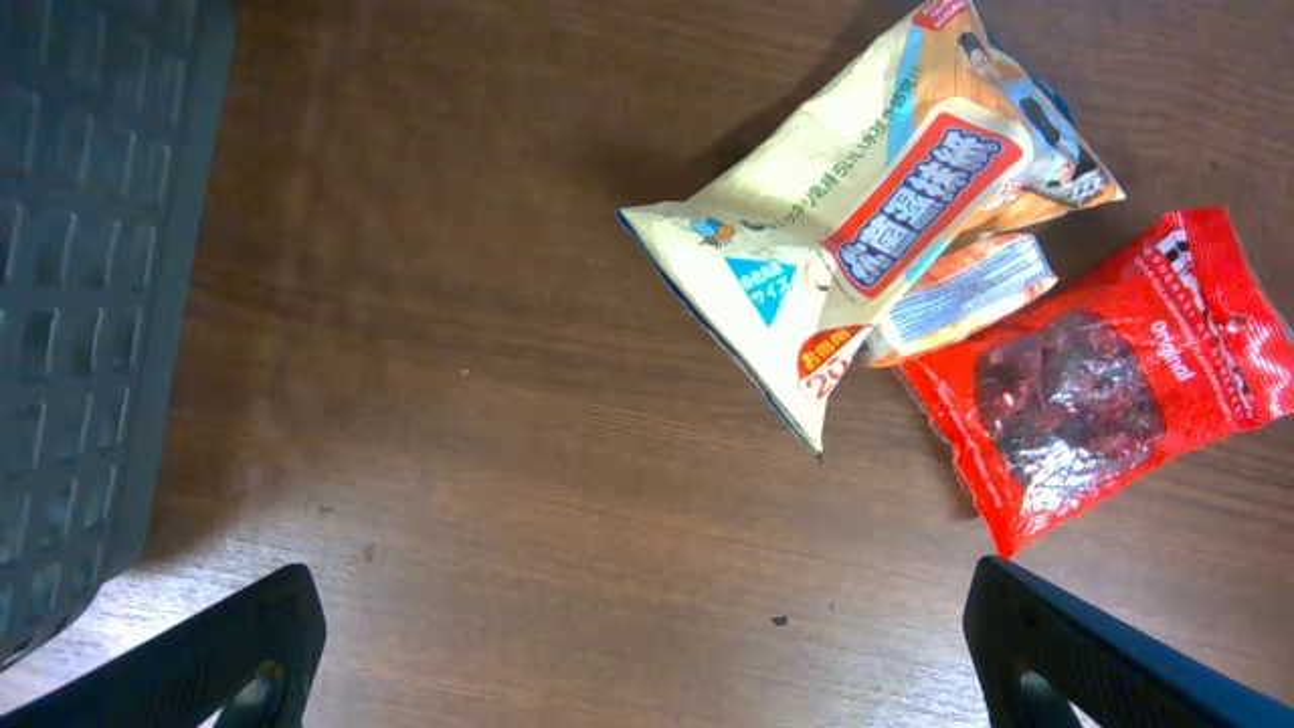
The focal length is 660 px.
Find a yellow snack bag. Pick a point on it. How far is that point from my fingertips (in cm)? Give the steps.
Where the fingertips would meet: at (642, 599), depth ≈ 9.5 cm
Yellow snack bag: at (933, 152), depth ≈ 28.0 cm
Ahead = object depth - fingertip depth = 28.0 - 9.5 = 18.5 cm
Right of the fingertips ≈ 12.3 cm
Down from the fingertips ≈ -12.5 cm
Straight-line distance = sqrt(ahead^2 + right^2 + down^2) = sqrt(18.5^2 + 12.3^2 + (-12.5)^2) = 25.5 cm
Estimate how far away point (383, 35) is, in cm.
32.6
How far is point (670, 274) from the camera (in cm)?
27.4
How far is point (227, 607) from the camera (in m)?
0.077
